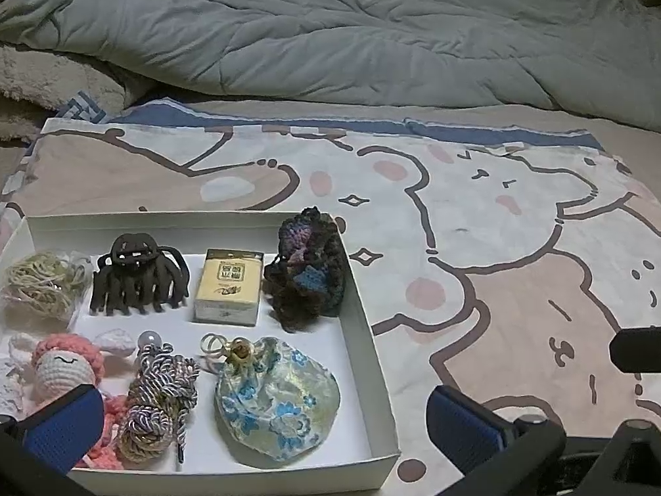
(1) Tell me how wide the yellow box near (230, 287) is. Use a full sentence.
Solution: To fit around the yellow box near (230, 287), the fingers should spread 5.4cm.
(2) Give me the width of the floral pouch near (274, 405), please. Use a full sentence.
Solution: To fit around the floral pouch near (274, 405), the fingers should spread 9.0cm.
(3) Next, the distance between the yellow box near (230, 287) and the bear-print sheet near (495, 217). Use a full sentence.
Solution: The vector from the yellow box near (230, 287) to the bear-print sheet near (495, 217) has a length of 36.5cm.
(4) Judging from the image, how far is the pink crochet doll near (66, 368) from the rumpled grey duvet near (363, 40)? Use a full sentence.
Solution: Between the pink crochet doll near (66, 368) and the rumpled grey duvet near (363, 40), the distance is 78.2cm.
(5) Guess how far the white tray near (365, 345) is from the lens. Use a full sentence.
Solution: Looking through the camera, the white tray near (365, 345) is about 37.1cm away.
